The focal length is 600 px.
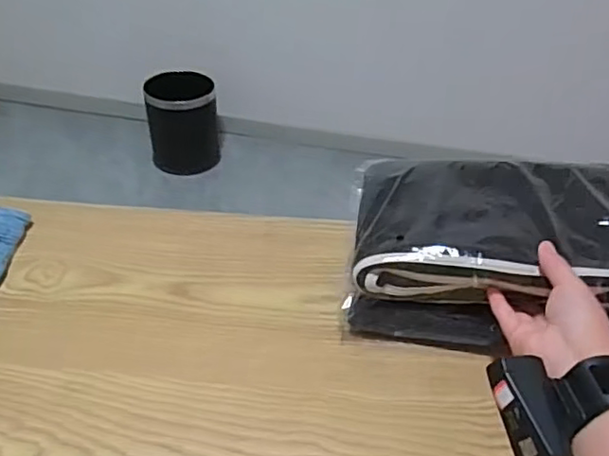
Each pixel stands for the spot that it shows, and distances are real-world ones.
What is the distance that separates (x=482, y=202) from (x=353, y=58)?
5.599ft

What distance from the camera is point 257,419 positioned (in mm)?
480

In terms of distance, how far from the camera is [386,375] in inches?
20.23

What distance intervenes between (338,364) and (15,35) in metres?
2.172

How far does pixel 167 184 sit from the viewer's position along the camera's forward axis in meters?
2.021

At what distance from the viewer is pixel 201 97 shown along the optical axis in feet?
6.562

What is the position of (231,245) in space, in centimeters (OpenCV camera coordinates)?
(-7.8, 2.0, 65.9)

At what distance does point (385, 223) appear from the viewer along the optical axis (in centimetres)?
53.3

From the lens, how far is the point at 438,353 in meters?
0.535

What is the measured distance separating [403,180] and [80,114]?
196.7cm

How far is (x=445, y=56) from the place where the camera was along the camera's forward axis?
2.100 m

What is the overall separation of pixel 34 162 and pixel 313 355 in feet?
5.780

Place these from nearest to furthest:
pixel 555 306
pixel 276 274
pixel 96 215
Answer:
pixel 555 306
pixel 276 274
pixel 96 215

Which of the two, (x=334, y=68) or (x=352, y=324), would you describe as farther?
(x=334, y=68)

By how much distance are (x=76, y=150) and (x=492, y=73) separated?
1.447m

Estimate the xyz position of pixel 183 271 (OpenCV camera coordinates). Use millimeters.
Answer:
(-120, 45, 607)

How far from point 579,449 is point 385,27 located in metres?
1.922

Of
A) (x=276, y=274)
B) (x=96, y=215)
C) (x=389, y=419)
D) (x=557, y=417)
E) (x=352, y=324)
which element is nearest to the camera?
(x=557, y=417)

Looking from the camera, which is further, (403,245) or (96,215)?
(96,215)

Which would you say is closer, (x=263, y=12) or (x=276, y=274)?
(x=276, y=274)

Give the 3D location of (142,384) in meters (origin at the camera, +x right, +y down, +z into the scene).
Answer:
(-0.134, 0.131, 0.503)

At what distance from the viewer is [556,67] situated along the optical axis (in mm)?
1961

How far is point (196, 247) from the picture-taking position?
651mm
